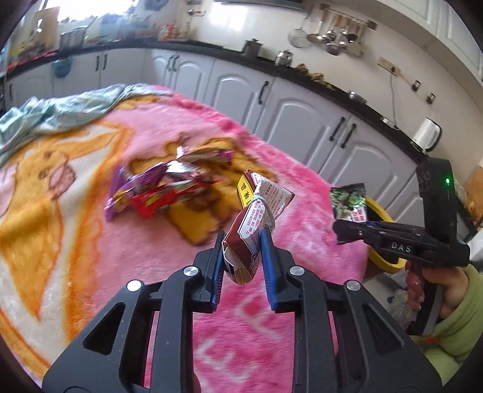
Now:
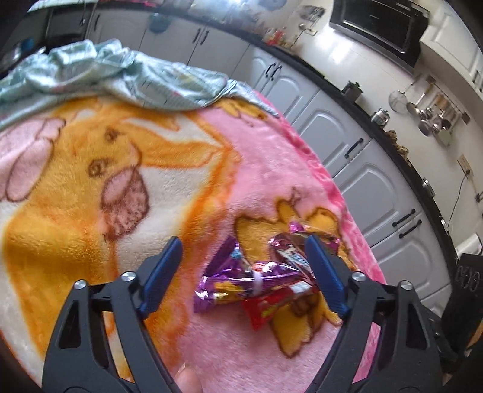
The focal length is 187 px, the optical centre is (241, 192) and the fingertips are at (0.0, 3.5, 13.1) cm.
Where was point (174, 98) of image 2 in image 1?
[81, 116]
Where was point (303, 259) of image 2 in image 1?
[185, 167]
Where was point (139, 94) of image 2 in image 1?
[58, 124]
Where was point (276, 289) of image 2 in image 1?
[156, 186]
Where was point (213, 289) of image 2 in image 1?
[112, 200]
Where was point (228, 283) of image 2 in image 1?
[119, 191]
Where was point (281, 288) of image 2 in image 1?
[160, 186]
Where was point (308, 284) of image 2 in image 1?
[189, 180]
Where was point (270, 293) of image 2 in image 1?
[150, 189]
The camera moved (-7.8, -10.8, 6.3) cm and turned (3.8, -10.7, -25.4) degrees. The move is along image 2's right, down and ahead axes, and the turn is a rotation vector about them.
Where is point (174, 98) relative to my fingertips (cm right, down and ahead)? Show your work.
Same point in image 1: (81, 116)
Lens distortion: too large to triangulate
Estimated depth ≈ 25.7 cm
Right of the camera ≈ -10.7 cm
Down from the camera ≈ -14.9 cm
From the fingertips = (right, down, depth) - fingertips = (-10.7, -14.9, 25.7) - (0.0, 3.5, 13.1) = (-10.7, -18.4, 12.6) cm
Would the fingertips close on that exact spot? no
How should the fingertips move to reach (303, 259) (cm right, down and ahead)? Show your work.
Same point in image 1: (185, 167)
Lens distortion: too large to triangulate
Estimated depth ≈ 18.4 cm
Right of the camera ≈ 6.7 cm
Down from the camera ≈ 7.3 cm
From the fingertips = (right, down, depth) - fingertips = (6.7, 7.3, 18.4) - (0.0, 3.5, 13.1) = (6.7, 3.8, 5.3) cm
Would the fingertips close on that exact spot? no
